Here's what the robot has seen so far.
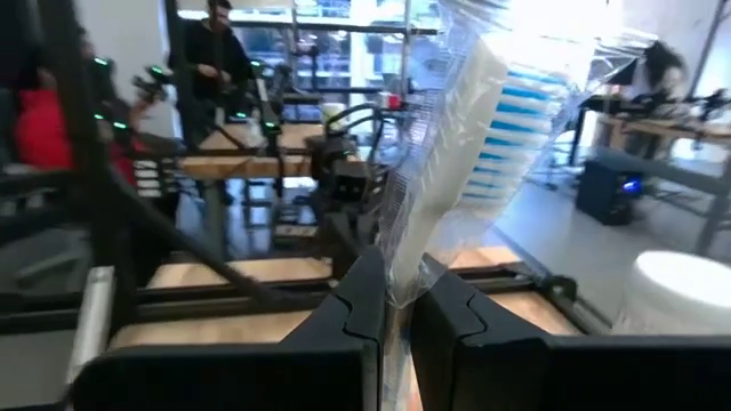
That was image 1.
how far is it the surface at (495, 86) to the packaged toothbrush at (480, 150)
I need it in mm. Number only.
11
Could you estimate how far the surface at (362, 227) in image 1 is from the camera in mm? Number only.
450
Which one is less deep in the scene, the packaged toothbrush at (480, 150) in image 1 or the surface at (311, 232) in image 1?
packaged toothbrush at (480, 150) in image 1
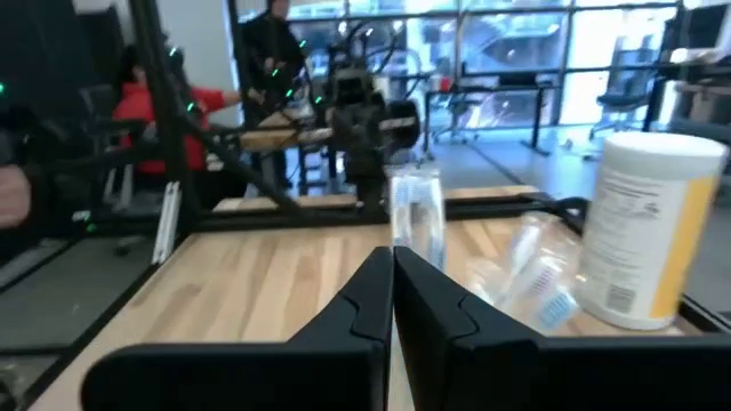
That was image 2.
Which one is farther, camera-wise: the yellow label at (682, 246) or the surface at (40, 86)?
surface at (40, 86)
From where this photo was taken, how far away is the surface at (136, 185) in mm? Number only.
2131
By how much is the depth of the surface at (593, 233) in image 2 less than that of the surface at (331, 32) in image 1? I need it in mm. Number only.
3792
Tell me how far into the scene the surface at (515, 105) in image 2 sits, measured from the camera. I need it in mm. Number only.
4404
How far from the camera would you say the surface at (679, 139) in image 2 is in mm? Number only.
395
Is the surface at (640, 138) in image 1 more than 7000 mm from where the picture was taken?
No.
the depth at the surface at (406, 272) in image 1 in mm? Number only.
80
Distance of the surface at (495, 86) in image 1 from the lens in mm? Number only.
62
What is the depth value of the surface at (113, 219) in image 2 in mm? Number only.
757
